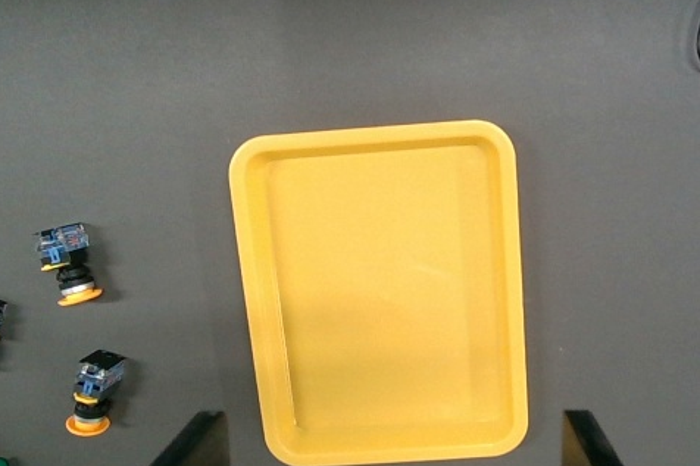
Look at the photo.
> Tell me how wide the yellow tray @ (x=377, y=231) is. [m] No need to be exact.
0.26 m.
> How far into the scene is the yellow tray @ (x=377, y=231), counting from the camera in m? No need to be exact.
0.56 m.
